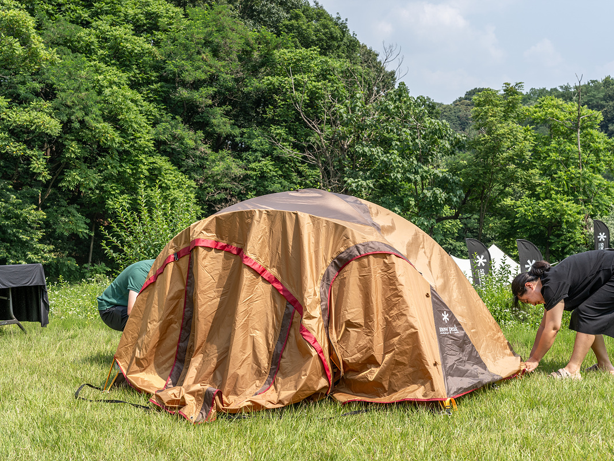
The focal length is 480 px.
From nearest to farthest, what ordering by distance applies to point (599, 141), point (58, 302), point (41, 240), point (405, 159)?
point (58, 302)
point (405, 159)
point (41, 240)
point (599, 141)

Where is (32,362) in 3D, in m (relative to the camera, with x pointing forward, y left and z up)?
(5.15, 3.01, -1.44)

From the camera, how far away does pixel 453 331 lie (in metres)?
3.93

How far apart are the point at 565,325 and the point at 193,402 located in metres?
5.44

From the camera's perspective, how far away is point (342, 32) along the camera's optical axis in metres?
27.9

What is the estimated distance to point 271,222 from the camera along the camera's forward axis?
404cm

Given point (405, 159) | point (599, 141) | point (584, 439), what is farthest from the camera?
point (599, 141)

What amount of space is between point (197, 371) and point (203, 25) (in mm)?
21475

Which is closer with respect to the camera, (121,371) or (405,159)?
(121,371)

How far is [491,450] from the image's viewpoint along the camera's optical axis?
2.90 metres

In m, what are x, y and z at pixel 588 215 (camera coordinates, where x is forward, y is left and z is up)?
(25.21, -14.58, 0.79)

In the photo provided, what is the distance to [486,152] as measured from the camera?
24.3 meters

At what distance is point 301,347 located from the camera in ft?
12.0

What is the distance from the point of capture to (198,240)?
4.16 meters

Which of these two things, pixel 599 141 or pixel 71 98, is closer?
pixel 71 98

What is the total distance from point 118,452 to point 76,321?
5.76 metres

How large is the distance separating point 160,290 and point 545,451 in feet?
10.4

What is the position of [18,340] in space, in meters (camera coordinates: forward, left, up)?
(6.28, 3.87, -1.47)

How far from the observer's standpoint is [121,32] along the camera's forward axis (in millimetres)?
19800

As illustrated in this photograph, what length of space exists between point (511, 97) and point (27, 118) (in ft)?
83.4

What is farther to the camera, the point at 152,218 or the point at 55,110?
the point at 55,110

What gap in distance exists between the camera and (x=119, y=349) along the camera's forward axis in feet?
14.4

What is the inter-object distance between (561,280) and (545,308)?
28 cm
